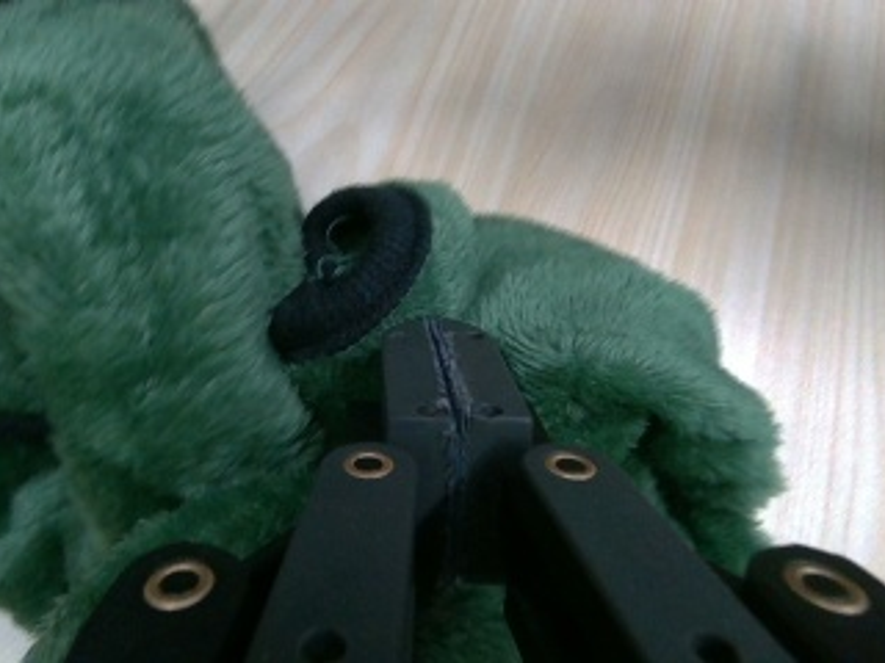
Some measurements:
- To slide the black button eye at [355, 269] toward the green plush at [73, 343], which way do I push it, right or left, from the camera's view?
- left
- With pixel x growing to the right, is the x of the black button eye at [355, 269] minus the x of the green plush at [73, 343] negative or positive?
- positive
